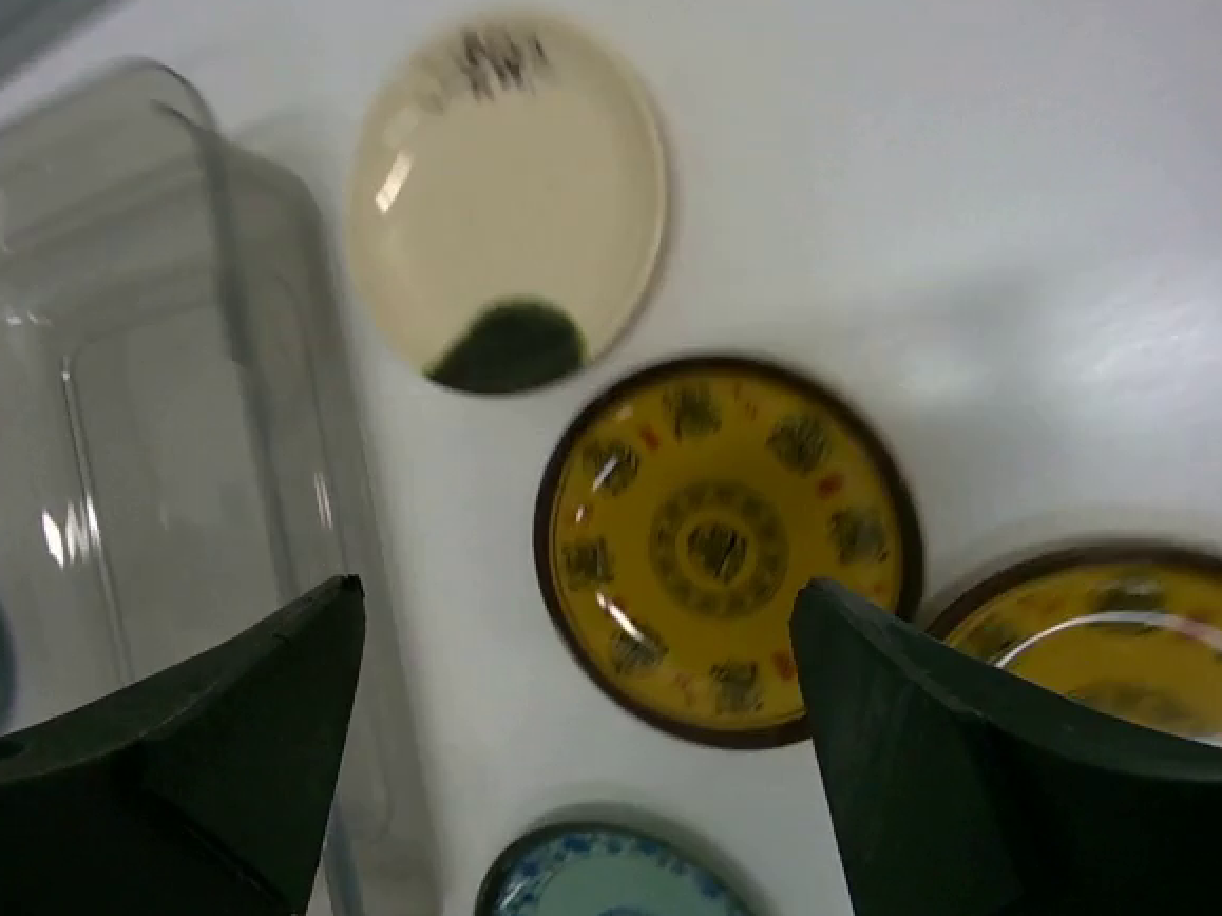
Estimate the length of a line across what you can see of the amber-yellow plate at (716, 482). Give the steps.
Actual span ≈ 14.8 cm
Opposite edges: (600, 684), (838, 402)
Span in pixels = √((838 - 600)² + (684 - 402)²) = 369 px
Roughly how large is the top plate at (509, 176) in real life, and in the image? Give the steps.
Actual span ≈ 15.6 cm
Opposite edges: (507, 15), (507, 391)
Span in pixels = 391 - 15 = 376 px
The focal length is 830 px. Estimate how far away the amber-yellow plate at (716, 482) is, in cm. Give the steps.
Depth = focal length × actual span / span in pixels = 830 × 14.8 / 369 = 33.3 cm
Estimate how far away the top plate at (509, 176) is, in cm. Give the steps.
Depth = focal length × actual span / span in pixels = 830 × 15.6 / 376 = 34.4 cm
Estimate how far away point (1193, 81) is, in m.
0.249
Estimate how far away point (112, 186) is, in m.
0.452
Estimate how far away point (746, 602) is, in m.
0.322
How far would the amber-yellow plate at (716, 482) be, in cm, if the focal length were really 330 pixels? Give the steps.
Depth = focal length × actual span / span in pixels = 330 × 14.8 / 369 = 13.2 cm
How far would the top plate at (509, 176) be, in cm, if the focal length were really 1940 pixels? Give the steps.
Depth = focal length × actual span / span in pixels = 1940 × 15.6 / 376 = 80.5 cm
